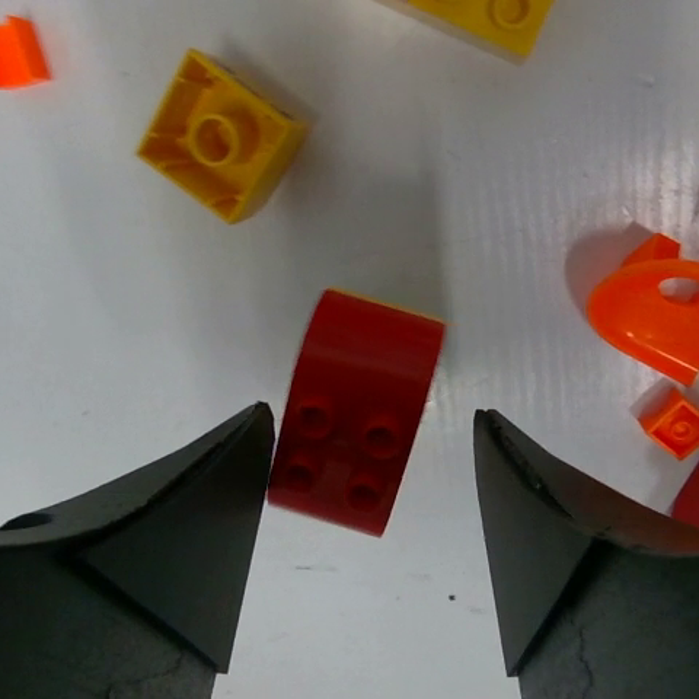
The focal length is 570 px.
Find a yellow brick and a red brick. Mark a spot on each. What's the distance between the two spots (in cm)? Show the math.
Yellow brick: at (217, 134), depth ≈ 15.4 cm
Red brick: at (356, 412), depth ≈ 13.3 cm
Gap in the image plane ≈ 8.3 cm
Depth gap = 15.4 − 13.3 = 2.1 cm
Straight-line distance = √(gap in the image plane² + depth gap²) = √(8.3² + 2.1²) = 8.6 cm
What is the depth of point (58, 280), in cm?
19.2
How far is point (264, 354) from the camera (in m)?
0.193
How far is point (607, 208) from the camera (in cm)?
16.4
